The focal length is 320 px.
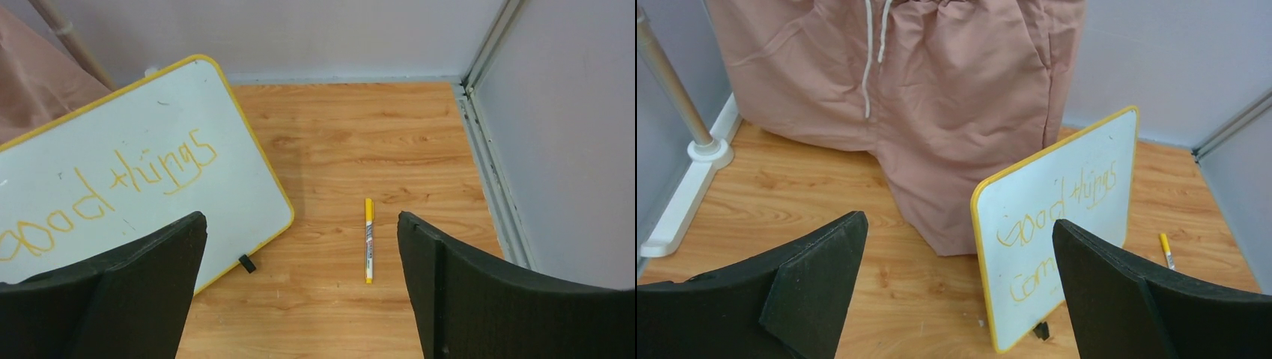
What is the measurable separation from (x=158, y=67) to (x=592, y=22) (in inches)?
29.37

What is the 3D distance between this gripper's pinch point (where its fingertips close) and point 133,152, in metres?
0.30

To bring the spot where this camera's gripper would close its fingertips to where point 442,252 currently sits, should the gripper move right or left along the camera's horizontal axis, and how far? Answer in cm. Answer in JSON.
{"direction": "right", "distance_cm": 4.6}

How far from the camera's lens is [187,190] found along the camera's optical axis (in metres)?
0.41

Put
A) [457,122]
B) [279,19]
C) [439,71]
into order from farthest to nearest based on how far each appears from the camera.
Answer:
[439,71] > [457,122] > [279,19]

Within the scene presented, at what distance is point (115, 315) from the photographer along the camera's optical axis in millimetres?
82

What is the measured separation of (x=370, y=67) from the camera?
696 mm

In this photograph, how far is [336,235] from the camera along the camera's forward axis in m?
0.53

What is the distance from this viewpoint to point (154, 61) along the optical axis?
665mm

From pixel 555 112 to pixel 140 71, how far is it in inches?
30.79

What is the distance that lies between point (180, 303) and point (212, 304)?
39.4cm

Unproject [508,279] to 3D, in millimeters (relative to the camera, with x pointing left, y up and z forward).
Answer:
(-45, -24, 75)

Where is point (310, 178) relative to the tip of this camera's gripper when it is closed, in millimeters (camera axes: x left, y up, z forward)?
(1, 18, 431)

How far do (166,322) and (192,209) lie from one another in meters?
0.33

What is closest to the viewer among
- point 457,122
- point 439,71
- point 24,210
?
point 24,210

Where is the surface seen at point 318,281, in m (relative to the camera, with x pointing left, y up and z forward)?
(-0.006, -0.159, 0.491)

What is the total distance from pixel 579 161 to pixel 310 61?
498 mm

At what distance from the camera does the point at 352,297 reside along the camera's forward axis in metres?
0.48

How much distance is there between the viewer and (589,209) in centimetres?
43.7

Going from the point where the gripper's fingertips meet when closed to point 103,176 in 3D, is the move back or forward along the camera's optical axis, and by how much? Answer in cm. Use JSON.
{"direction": "forward", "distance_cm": 21.3}

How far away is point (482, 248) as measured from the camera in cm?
51.4

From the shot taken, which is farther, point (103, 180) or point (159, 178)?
point (159, 178)

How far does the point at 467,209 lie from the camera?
1.799 feet

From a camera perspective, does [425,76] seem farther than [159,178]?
Yes

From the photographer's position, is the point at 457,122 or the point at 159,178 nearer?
the point at 159,178

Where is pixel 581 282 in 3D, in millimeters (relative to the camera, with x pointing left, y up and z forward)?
(-382, -150, 456)

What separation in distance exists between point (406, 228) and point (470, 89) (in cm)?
68.9
